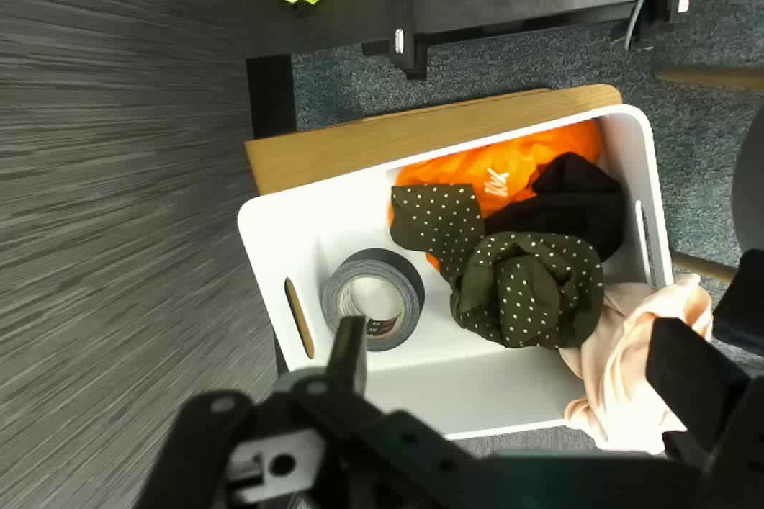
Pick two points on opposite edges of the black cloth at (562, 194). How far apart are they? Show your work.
Physical span ~ 8.3 cm
Edges: (553, 233), (573, 152)
Apparent span = sqrt((573 - 553)**2 + (233 - 152)**2) = 83 px
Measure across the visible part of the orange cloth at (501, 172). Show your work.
Physical span ~ 6.7 cm
Edges: (494, 143), (509, 202)
Apparent span = sqrt((509 - 494)**2 + (202 - 143)**2) = 61 px
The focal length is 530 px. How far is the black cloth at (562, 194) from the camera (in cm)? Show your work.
Depth = focal length * physical span / apparent span = 530 * 8.3 / 83 = 53.0 cm
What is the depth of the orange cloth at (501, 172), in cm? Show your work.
Depth = focal length * physical span / apparent span = 530 * 6.7 / 61 = 58.2 cm
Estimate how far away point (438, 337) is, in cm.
68.4
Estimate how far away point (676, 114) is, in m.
1.209
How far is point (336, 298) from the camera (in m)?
0.633
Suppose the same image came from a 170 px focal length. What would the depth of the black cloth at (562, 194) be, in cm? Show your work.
Depth = focal length * physical span / apparent span = 170 * 8.3 / 83 = 17.0 cm
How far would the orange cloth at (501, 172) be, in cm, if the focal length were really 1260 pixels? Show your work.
Depth = focal length * physical span / apparent span = 1260 * 6.7 / 61 = 138.4 cm
